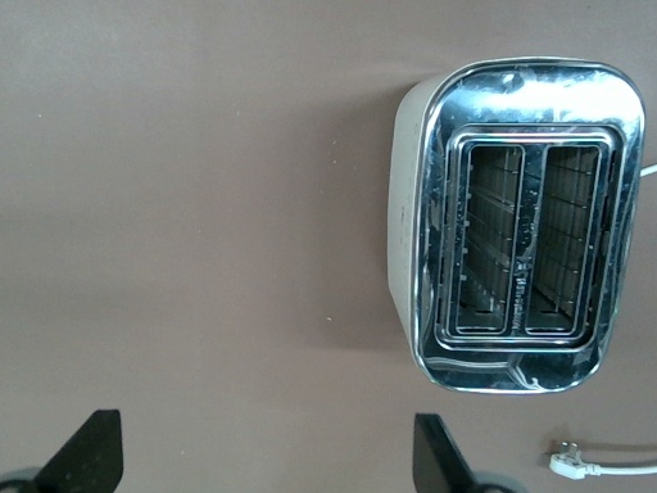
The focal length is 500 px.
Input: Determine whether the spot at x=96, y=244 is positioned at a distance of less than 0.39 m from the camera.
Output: No
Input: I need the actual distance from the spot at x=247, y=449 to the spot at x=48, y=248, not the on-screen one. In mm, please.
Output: 339
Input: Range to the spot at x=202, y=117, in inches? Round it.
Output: 20
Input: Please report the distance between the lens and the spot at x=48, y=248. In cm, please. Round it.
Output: 54
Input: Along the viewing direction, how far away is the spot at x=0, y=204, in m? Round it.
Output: 0.53
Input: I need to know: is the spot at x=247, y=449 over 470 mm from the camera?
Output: Yes
